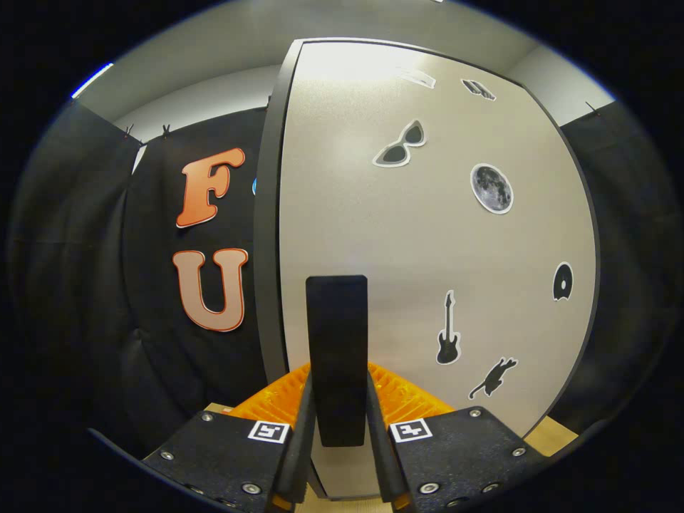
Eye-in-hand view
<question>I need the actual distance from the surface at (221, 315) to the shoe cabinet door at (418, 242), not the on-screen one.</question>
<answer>66.8 centimeters</answer>
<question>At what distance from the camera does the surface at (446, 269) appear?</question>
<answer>13.9 centimeters</answer>
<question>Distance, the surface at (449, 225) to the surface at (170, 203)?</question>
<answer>83.7 centimeters</answer>
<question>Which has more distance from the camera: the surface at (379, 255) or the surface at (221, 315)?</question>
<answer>The surface at (221, 315)</answer>
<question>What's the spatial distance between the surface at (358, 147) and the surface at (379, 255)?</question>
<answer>8.7 centimeters</answer>
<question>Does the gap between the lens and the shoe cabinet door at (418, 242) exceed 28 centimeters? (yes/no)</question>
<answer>No</answer>
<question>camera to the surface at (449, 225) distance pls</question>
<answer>14.1 centimeters</answer>
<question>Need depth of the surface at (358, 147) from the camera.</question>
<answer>14.5 centimeters</answer>
